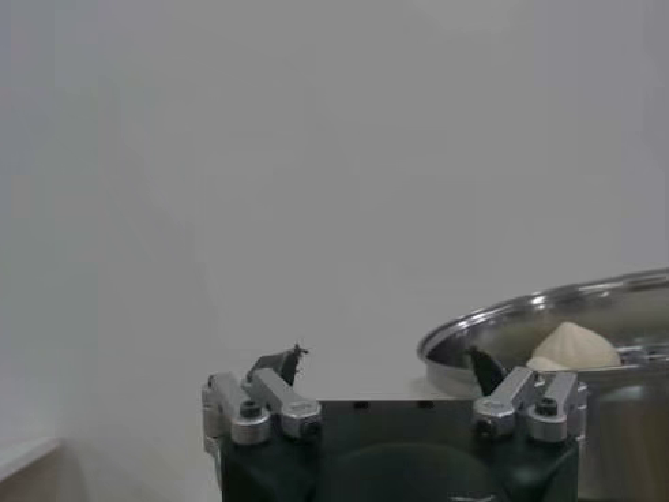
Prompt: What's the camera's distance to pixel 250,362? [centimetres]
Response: 65.1 cm

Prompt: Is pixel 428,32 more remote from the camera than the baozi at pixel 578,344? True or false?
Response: true

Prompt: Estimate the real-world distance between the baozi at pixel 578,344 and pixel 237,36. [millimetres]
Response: 572 mm

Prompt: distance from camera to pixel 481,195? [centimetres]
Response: 62.4 cm

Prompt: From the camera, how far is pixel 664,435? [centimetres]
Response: 19.8 cm

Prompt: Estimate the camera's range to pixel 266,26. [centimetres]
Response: 62.8 cm

